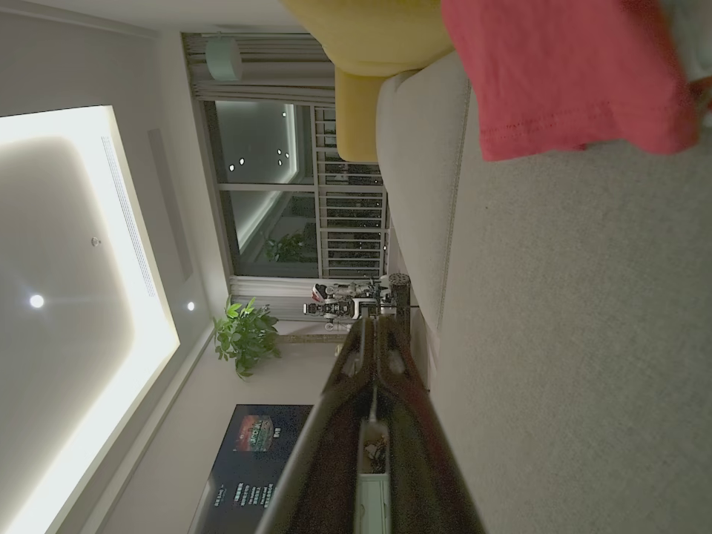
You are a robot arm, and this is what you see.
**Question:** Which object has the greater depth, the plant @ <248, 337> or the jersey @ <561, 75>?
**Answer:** The plant.

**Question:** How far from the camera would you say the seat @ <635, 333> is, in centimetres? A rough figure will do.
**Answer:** 15 centimetres.

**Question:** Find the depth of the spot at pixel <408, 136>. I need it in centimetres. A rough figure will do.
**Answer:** 97 centimetres.

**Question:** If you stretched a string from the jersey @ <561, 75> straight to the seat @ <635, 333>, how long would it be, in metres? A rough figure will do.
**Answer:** 0.11 metres.

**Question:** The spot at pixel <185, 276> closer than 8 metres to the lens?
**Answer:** Yes.

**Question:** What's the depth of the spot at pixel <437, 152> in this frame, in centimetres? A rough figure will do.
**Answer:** 64 centimetres.

